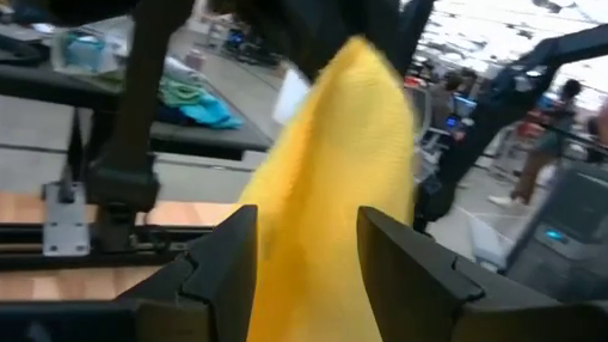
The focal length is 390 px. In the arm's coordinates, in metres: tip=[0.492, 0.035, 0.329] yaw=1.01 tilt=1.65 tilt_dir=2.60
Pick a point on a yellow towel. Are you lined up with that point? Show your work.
Yellow towel: at (335, 169)
Spot straight below the gripper: (303, 240)
Offset right in the picture ≈ 0.005 m
Offset up in the picture ≈ 0.008 m
Picture right, in the arm's axes = (cos(yaw), sin(yaw)) = (cos(1.01), sin(1.01)) = (0.532, 0.847)
Picture up, in the arm's axes = (-sin(yaw), cos(yaw)) = (-0.847, 0.532)
Move = offset right × picture right + offset up × picture up = 0.005 × (0.532, 0.847) + 0.008 × (-0.847, 0.532) = (-0.004, 0.008) m
Target = tip + move = (0.492, 0.035) + (-0.004, 0.008) = (0.488, 0.043) m
Distance to move = √((-0.004)² + 0.008²) = 0.009 m
Lined up (within 0.02 m)? 0.009 < 0.02, so yes
